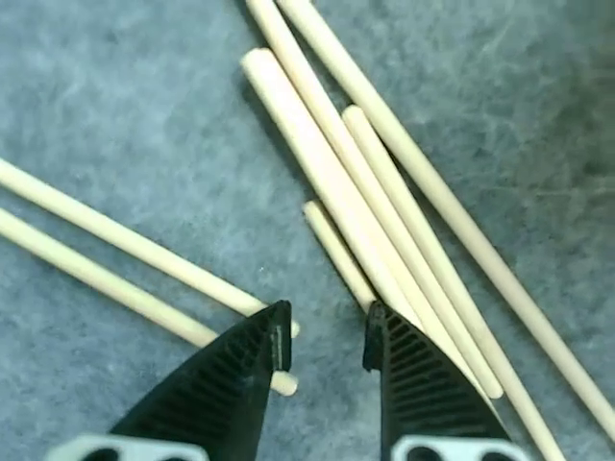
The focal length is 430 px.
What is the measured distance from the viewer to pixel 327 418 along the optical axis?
0.137 meters

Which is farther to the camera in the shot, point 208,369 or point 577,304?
point 577,304

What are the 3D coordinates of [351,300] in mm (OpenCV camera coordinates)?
(9, 20, 126)

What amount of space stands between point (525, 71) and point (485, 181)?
2.9cm

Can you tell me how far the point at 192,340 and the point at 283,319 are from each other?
0.098 feet

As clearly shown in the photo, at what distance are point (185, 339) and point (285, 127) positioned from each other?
67mm

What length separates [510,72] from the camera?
0.110 metres

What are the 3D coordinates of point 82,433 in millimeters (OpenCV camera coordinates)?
(-75, 64, 137)

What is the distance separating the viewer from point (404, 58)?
0.108 metres

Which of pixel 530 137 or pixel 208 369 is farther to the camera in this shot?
pixel 530 137

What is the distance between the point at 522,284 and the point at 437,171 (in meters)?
0.043

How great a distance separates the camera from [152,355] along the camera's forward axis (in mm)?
129

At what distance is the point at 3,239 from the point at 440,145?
0.397ft

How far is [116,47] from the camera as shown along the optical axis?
4.18 inches

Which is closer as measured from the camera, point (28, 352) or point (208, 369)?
point (208, 369)

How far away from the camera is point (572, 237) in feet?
0.401

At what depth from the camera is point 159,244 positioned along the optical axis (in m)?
0.120

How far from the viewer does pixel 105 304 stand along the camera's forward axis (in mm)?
125

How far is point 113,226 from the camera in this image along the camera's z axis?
117 millimetres

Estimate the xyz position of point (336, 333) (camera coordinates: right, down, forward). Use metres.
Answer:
(0.005, 0.031, 0.129)

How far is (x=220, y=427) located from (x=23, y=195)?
81 millimetres
